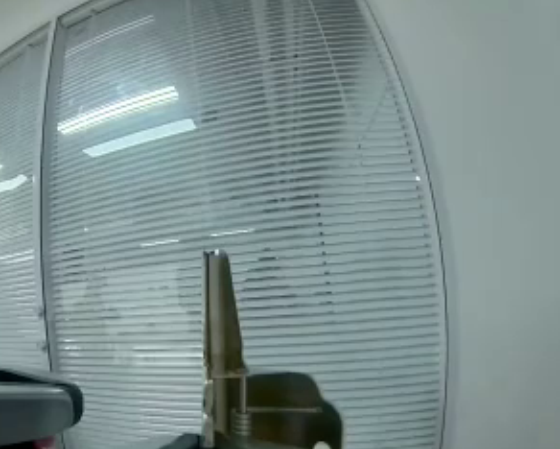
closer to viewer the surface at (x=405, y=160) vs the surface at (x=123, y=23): surface at (x=405, y=160)
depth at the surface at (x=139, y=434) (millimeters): 604
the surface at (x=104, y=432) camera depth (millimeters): 599
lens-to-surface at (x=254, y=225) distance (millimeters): 724
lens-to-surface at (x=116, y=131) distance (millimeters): 795
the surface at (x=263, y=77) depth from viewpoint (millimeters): 811
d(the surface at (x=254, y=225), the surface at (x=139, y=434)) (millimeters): 671
